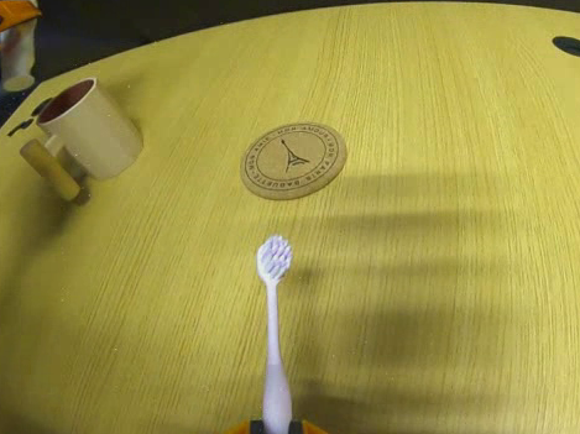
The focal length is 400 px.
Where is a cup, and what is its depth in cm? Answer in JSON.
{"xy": [95, 139], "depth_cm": 34.5}
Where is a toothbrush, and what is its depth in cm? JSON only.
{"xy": [277, 250], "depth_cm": 21.9}
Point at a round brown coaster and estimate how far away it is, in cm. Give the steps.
Location: (293, 161)
Endpoints: (242, 178), (344, 144)
Apparent size = √((344 − 242)² + (178 − 144)²) = 108 px
Actual size ≈ 9.0 cm
Depth = focal length × actual size ÷ apparent size = 400 × 9.0 ÷ 108 = 33.3 cm
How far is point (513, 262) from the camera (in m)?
0.215
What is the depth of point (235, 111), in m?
0.381
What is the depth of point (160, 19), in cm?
49.7
